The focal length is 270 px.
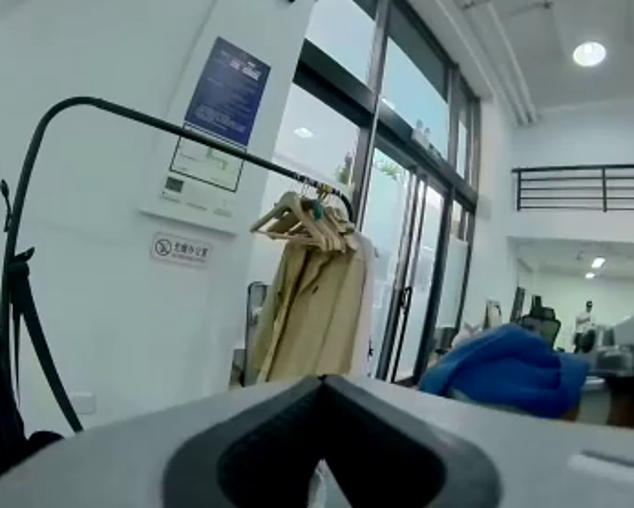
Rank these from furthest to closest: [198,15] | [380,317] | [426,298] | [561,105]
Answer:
[561,105]
[426,298]
[380,317]
[198,15]

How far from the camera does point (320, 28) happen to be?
1.859 metres

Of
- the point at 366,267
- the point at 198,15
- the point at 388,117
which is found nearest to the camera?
the point at 366,267

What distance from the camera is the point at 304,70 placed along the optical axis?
1680 millimetres

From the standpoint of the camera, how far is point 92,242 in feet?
2.817

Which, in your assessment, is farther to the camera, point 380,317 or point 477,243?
point 477,243

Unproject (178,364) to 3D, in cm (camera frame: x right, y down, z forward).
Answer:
(-61.4, 49.1, 111.0)

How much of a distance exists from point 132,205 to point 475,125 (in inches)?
189.72

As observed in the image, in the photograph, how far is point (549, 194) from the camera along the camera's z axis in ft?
12.665

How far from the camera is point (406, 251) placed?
270.3cm

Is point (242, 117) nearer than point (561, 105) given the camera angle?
Yes

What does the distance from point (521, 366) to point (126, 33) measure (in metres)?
1.445

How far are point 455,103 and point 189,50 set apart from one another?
3.749m

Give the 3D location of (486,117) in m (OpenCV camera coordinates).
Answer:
(2.819, -2.260, 3.850)

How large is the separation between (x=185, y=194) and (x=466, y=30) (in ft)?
13.740

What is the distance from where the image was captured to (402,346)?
2.856m

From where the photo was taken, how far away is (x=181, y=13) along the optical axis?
90.3cm

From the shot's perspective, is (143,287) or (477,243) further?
(477,243)

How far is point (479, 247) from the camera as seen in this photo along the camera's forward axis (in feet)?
12.296

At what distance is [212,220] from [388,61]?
2502mm

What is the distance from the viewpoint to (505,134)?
13.177ft

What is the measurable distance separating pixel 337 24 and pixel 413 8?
1.540 m

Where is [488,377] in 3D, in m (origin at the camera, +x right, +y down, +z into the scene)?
(0.094, 0.069, 0.131)
